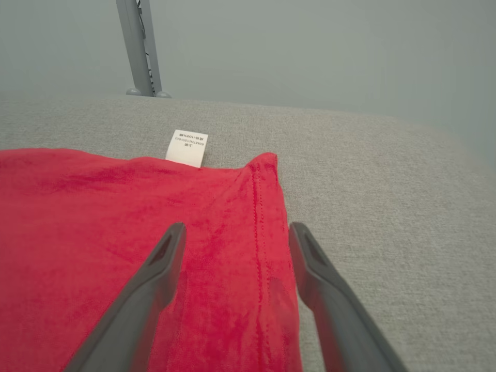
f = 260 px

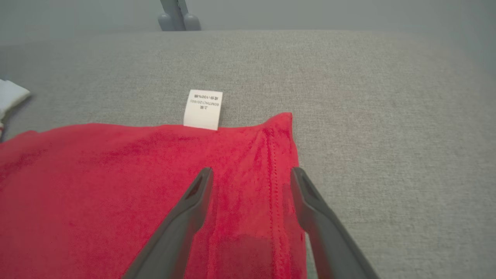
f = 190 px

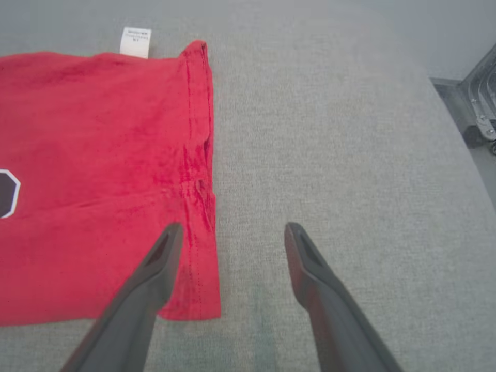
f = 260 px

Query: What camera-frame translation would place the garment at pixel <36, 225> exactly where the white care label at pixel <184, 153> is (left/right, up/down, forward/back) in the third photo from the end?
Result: 7.3 centimetres right / 4.8 centimetres up / 4.4 centimetres forward
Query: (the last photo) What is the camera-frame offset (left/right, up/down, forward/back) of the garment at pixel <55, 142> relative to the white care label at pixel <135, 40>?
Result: 4.8 centimetres left / 10.4 centimetres down / 3.8 centimetres back
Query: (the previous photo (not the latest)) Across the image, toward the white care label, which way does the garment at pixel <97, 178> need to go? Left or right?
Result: right
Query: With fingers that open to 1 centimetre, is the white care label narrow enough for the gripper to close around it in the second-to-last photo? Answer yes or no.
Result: no
